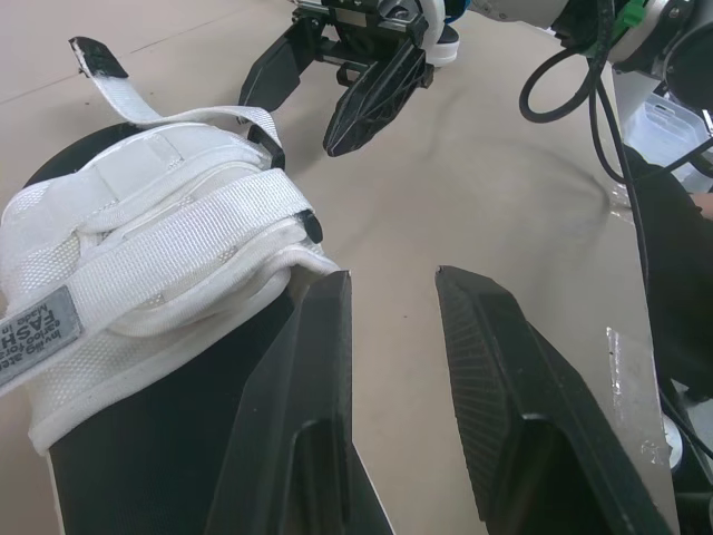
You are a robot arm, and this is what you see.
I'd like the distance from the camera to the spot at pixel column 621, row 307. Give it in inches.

11 in

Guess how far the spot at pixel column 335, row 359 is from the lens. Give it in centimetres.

7 cm

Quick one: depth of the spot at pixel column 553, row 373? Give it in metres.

0.06 m

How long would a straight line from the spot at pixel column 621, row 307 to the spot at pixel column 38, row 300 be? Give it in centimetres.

30 cm

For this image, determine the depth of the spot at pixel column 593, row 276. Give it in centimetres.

29 cm

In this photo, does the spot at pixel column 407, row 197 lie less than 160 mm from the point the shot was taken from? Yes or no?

no

